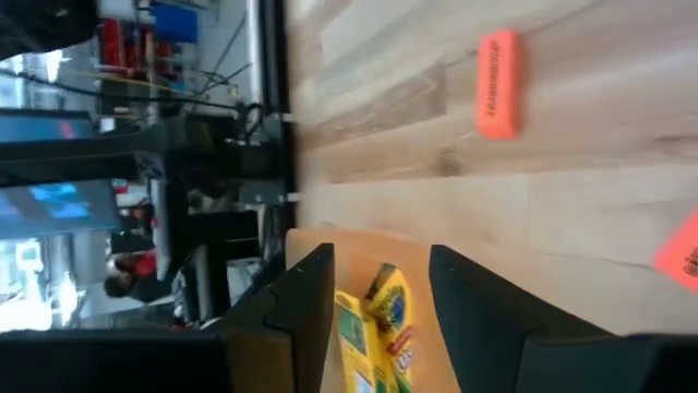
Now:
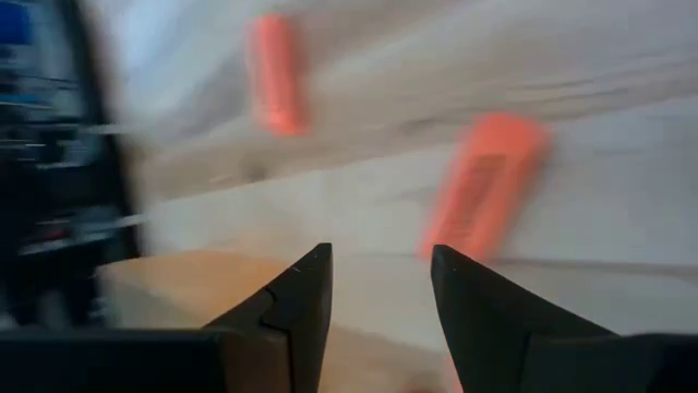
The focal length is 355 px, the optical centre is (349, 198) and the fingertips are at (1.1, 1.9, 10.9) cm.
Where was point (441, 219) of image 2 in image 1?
[695, 237]
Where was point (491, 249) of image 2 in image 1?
out of view
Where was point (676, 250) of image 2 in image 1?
out of view
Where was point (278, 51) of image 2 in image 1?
[506, 63]
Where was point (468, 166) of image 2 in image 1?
out of view
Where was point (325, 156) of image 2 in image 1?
[538, 161]
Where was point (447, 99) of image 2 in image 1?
out of view
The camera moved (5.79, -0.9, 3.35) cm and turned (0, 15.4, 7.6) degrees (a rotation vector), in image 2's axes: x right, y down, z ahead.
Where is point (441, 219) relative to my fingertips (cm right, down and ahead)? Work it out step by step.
Match in image 1: (695, 237)
Lens distortion: small
Corrected for the turn = (695, 237) rotated by (0, -15.4, -7.6) degrees = (546, 198)
Shift in x = 546 - 441 = 105 px
Pixels from centre = 546 - 349 = 197 px
Depth = (focal length * move right - pixels from centre * move ahead) / shift = (355 * 5.79 - 197 * 3.35) / 105 = (2055.45 - 659.95) / 105 = 1395.5 / 105 = 13.3 cm
Right of the camera = (x - centre x) * depth / focal length = (441 - 349) * 13.3 / 355 = 3.4 cm
Down from the camera = (y - centre y) * depth / focal length = (219 - 198) * 13.3 / 355 = 0.8 cm
Offset = (right, down, depth) - fingertips = (3.4, 0.8, 13.3) - (1.1, 1.9, 10.9) = (2.3, -1.1, 2.4) cm
Between the fingers? no
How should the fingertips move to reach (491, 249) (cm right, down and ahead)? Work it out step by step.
Match in image 1: out of view, so can't triangulate
Estimated depth ≈ 13.1 cm
Right of the camera = (x - centre x) * depth / focal length = (491 - 349) * 13.1 / 355 = 5.2 cm
Down from the camera = (y - centre y) * depth / focal length = (249 - 198) * 13.1 / 355 = 1.9 cm
Offset = (right, down, depth) - fingertips = (5.2, 1.9, 13.1) - (1.1, 1.9, 10.9) = (4.1, 0.0, 2.2) cm
Between the fingers? no
